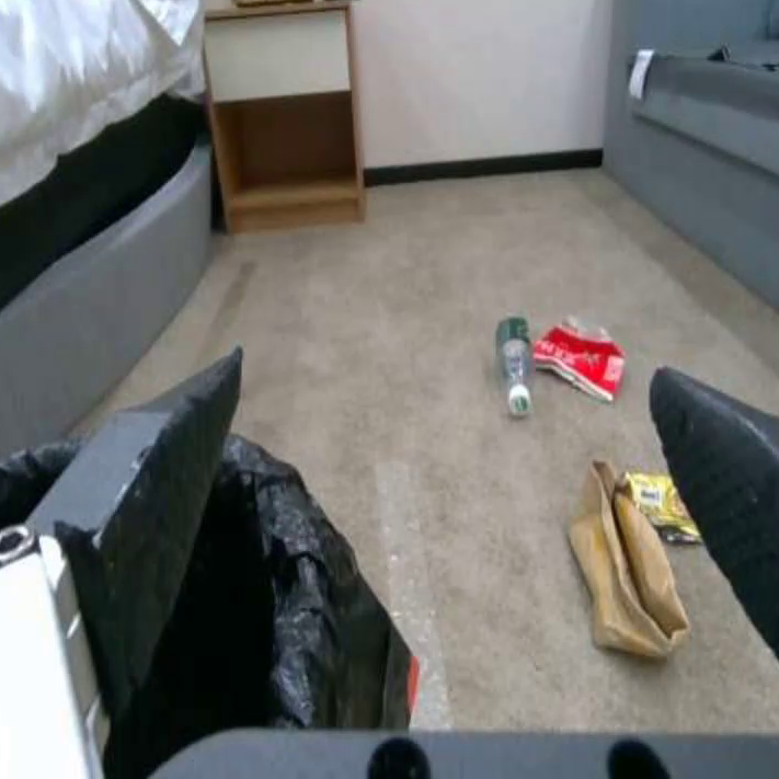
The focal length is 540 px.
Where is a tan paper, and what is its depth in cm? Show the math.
Pixel: (640, 613)
Edges: (583, 573), (663, 549)
Size in pixels = √((663 − 583)² + (573 − 549)²) = 84 px
Real size ≈ 8.5 cm
Depth = focal length × real size / size in pixels = 540 × 8.5 / 84 = 54.6 cm
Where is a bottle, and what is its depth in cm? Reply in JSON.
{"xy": [512, 333], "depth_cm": 88.3}
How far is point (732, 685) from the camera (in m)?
0.50
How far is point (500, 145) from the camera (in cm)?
181.7
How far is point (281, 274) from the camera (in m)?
1.29
